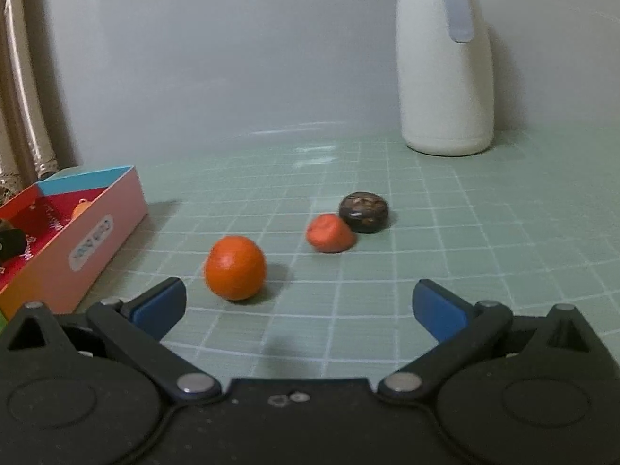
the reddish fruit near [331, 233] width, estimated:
30 mm.
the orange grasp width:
40 mm.
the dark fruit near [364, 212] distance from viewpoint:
269 mm.
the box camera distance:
258 mm.
